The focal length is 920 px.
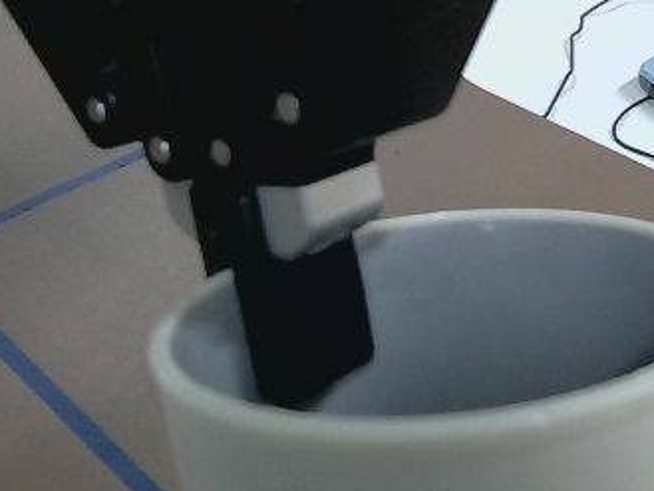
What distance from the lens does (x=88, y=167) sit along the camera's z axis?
2.069ft

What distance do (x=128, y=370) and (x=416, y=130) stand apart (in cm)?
28.7

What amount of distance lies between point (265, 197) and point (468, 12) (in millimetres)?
45

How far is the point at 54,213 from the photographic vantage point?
592mm

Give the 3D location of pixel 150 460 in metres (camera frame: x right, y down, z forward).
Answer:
(-0.082, 0.100, 0.447)

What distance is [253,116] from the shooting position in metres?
0.144

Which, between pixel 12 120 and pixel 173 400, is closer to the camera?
pixel 173 400

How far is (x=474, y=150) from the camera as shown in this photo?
650 millimetres

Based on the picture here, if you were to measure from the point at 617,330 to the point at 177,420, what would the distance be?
0.082m

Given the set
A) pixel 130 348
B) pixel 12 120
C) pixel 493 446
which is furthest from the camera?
pixel 12 120

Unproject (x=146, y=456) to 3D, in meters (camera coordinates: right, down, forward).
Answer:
(-0.084, 0.098, 0.449)

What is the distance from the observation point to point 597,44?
1.003 m

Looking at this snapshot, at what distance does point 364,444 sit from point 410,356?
0.063m

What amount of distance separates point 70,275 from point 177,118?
411 mm

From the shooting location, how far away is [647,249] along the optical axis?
0.528ft

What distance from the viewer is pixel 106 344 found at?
506mm

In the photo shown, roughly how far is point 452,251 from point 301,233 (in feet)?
0.126

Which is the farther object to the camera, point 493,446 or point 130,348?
point 130,348

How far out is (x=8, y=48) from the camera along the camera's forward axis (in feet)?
2.483

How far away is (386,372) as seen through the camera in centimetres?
18.1

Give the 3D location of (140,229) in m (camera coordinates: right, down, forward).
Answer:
(-0.114, -0.010, 0.580)

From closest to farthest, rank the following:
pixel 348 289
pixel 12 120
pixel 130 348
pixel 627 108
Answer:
1. pixel 348 289
2. pixel 130 348
3. pixel 12 120
4. pixel 627 108

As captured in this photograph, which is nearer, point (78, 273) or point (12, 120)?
point (78, 273)
